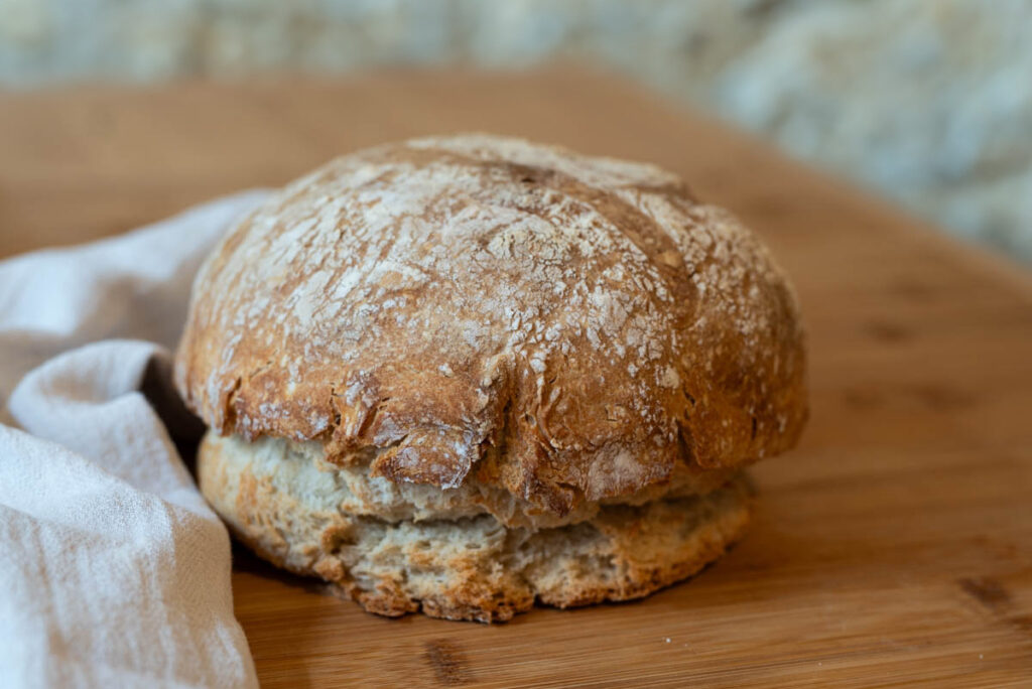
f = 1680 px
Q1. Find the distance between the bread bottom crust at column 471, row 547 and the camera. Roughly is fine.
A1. 56 cm

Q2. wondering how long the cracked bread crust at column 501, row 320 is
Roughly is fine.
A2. 20 cm

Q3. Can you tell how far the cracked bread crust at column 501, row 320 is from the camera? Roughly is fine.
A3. 54 cm

